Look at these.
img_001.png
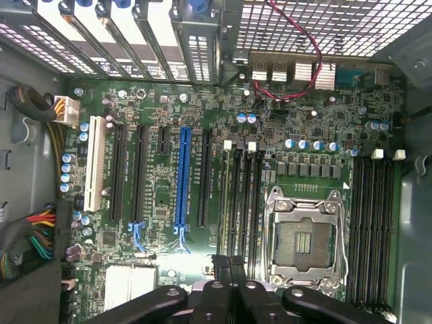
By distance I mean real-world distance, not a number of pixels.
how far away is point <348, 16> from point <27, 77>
0.234 meters
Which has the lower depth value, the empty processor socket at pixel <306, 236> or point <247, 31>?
Point <247, 31>
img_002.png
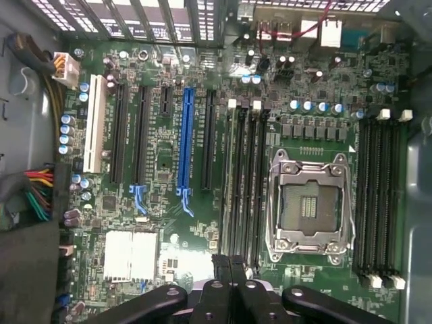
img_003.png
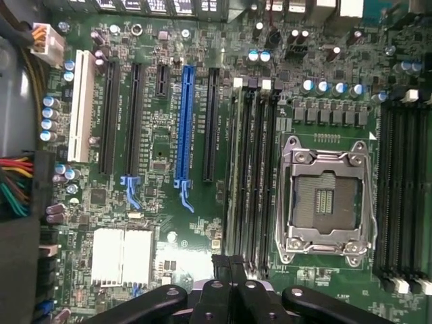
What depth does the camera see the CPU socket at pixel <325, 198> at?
0.213 meters
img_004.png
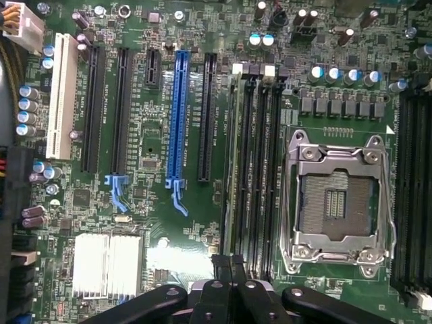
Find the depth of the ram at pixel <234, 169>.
0.189 meters
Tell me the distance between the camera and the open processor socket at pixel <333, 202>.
0.188 meters
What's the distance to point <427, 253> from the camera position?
0.188 meters
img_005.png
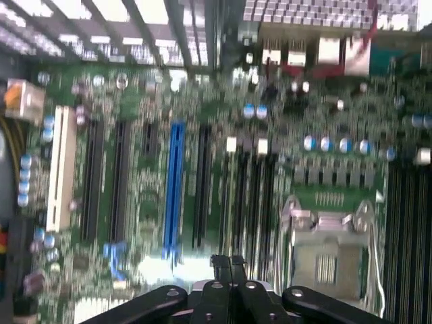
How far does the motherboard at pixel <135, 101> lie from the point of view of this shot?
0.200 meters
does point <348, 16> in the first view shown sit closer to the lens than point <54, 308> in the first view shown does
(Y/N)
Y
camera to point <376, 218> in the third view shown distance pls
0.215 meters
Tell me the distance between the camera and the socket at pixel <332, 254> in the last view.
0.195 meters
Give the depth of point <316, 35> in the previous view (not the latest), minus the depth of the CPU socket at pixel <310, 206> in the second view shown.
-0.056 meters
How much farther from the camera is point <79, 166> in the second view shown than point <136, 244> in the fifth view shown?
0.041 meters
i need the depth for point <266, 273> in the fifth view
0.195 meters
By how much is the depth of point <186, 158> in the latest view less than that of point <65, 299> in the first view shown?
0.044 meters
